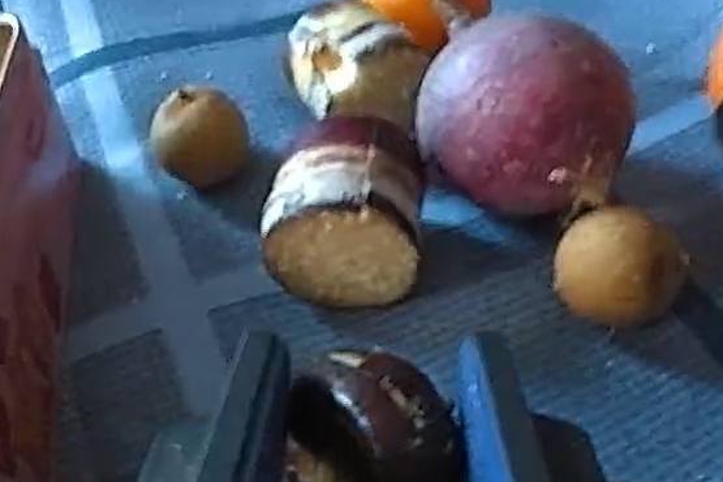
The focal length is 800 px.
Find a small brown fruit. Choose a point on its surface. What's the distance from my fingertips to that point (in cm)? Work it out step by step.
Where the fingertips would meet: at (371, 362), depth ≈ 13.1 cm
Small brown fruit: at (616, 259), depth ≈ 15.2 cm
Ahead = object depth - fingertip depth = 15.2 - 13.1 = 2.1 cm
Right of the fingertips ≈ 4.9 cm
Down from the fingertips ≈ -1.4 cm
Total distance = √(ahead² + right² + down²) = √(2.1² + 4.9² + (-1.4)²) = 5.5 cm
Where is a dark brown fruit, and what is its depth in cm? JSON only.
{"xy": [378, 459], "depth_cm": 10.7}
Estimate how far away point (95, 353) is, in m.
0.164
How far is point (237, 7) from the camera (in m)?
0.267
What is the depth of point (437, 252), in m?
0.182
